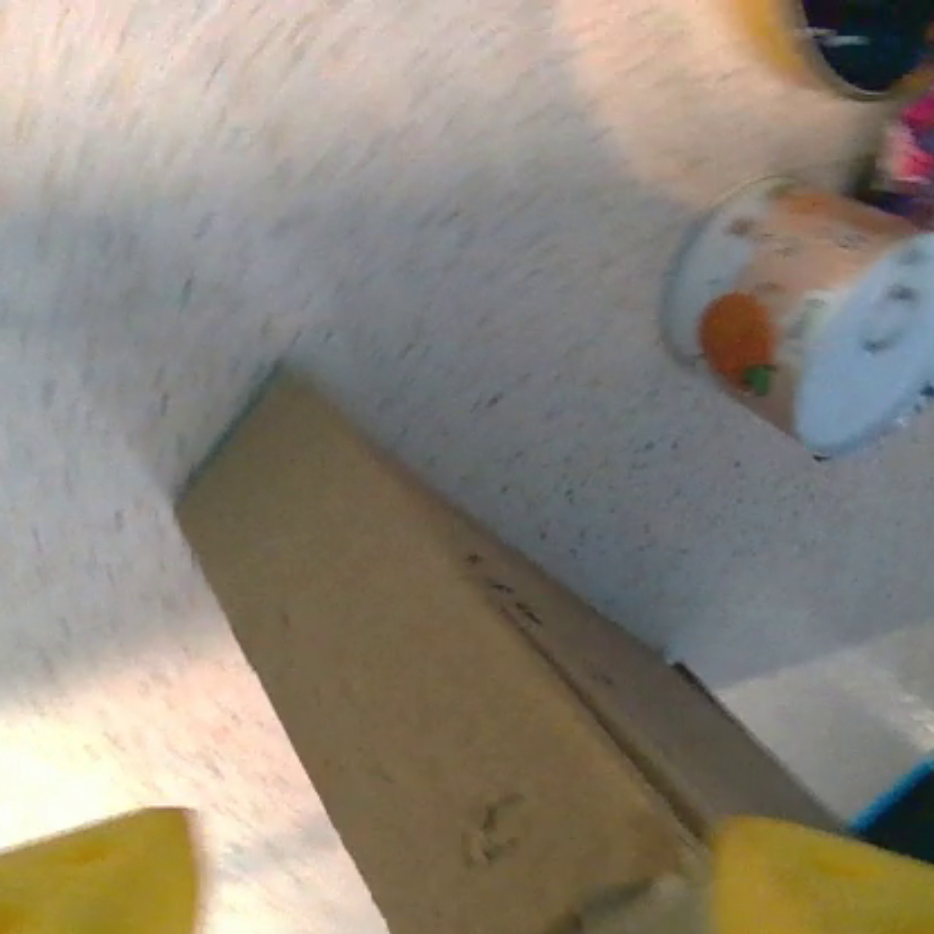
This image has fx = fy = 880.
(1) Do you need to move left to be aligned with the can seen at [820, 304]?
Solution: No.
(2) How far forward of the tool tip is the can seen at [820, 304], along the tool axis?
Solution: 190 millimetres.
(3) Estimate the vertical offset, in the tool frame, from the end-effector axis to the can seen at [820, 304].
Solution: 18 millimetres up.
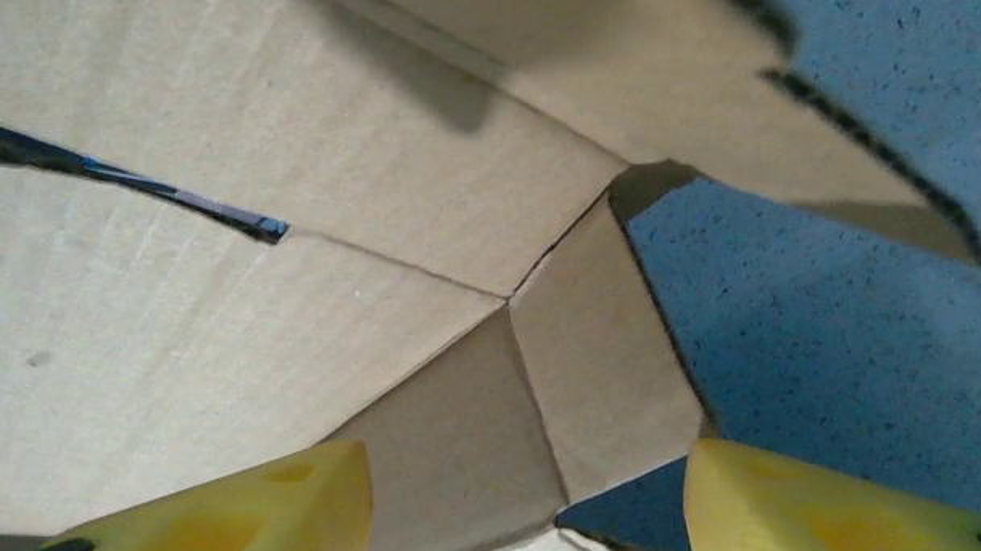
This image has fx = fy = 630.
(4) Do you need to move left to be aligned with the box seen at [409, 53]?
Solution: Yes.
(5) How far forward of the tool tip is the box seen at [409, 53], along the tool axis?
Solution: 28 millimetres.
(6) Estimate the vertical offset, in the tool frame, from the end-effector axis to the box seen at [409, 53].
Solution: 55 millimetres up.
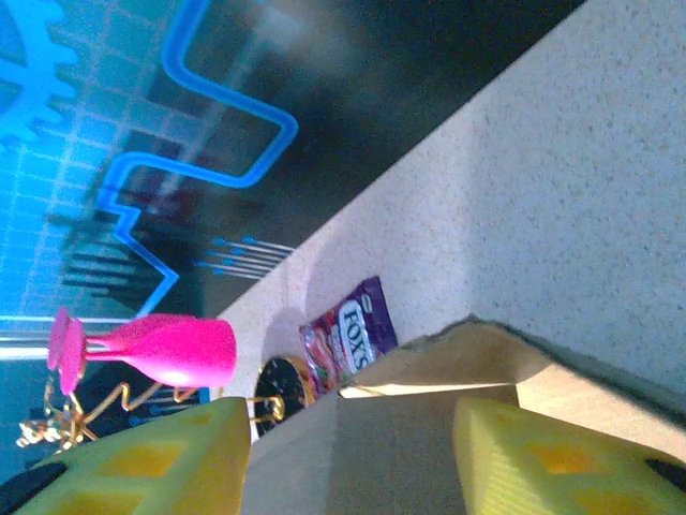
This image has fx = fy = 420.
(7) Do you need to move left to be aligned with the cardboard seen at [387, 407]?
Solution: No.
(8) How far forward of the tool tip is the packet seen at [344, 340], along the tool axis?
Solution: 352 millimetres.
